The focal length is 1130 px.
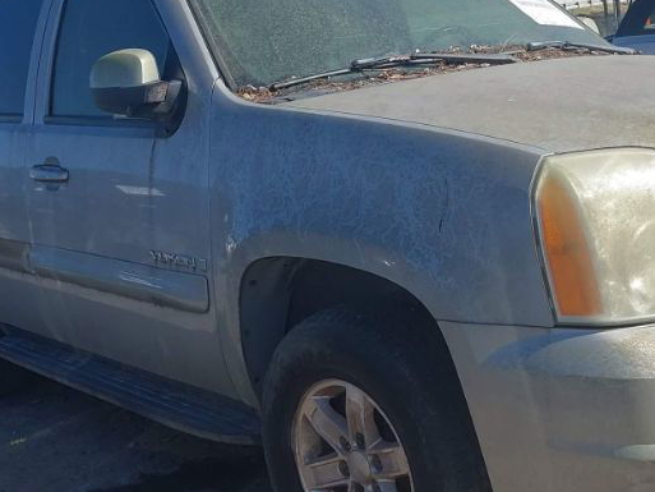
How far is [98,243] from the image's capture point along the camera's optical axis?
4144 millimetres

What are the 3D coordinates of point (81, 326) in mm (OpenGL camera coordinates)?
(-988, -325, -4548)

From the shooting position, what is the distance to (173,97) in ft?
12.1

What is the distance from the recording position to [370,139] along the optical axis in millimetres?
3047

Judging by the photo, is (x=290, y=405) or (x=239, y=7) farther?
(x=239, y=7)

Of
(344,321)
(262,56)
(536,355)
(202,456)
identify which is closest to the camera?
(536,355)

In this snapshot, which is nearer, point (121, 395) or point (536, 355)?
point (536, 355)

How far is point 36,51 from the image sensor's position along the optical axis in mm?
4672

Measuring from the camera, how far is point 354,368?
2989mm

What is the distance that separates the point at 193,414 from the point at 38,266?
3.81 feet

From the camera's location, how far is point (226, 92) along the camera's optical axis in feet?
11.8

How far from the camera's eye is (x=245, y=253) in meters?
3.40

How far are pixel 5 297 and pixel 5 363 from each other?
0.65m

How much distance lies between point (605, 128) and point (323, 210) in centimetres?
79

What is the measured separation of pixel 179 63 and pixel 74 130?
681 millimetres

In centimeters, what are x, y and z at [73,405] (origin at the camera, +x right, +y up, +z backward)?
(-125, -79, -555)

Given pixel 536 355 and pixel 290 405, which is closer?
pixel 536 355

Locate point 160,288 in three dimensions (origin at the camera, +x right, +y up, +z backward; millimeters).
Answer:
(-567, -145, -3848)

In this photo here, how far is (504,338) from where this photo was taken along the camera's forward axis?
2.62m

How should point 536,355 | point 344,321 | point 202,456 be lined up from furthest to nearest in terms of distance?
point 202,456 → point 344,321 → point 536,355

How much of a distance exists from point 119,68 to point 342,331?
121cm

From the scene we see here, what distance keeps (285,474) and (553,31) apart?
2133 mm

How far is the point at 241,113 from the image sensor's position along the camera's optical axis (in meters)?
3.50
